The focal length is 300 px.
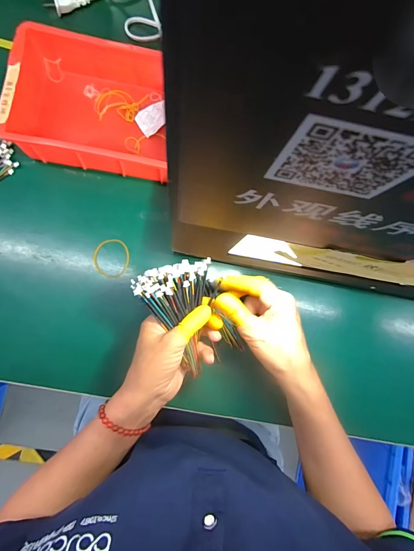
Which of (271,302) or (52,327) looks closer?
(271,302)

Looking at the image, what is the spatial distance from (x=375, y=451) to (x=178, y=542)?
705 mm

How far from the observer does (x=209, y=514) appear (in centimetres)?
24.3

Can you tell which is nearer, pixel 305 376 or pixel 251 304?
pixel 305 376

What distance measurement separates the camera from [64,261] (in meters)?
0.365

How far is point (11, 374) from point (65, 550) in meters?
0.204

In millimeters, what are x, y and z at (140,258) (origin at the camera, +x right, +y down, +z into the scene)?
(-83, -21, 375)

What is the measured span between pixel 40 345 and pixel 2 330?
4.7 cm

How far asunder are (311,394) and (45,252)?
338 mm

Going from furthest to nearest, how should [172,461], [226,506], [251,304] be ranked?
1. [251,304]
2. [172,461]
3. [226,506]

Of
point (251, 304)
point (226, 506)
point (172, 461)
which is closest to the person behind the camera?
point (226, 506)

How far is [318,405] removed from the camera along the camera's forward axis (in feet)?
0.977

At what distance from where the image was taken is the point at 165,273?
30.8cm

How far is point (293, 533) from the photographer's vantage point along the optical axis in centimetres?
23.5

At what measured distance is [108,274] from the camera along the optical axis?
368mm

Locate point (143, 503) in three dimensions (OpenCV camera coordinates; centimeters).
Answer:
(-5.2, 18.6, 24.5)

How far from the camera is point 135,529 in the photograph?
22.5cm

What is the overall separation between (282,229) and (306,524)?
257mm

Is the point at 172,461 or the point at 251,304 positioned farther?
the point at 251,304

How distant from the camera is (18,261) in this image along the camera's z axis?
0.361 meters

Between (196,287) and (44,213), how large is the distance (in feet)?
0.709

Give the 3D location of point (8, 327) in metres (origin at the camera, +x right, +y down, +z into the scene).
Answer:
(-0.235, 0.062, 0.357)

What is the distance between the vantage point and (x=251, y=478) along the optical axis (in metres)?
0.277
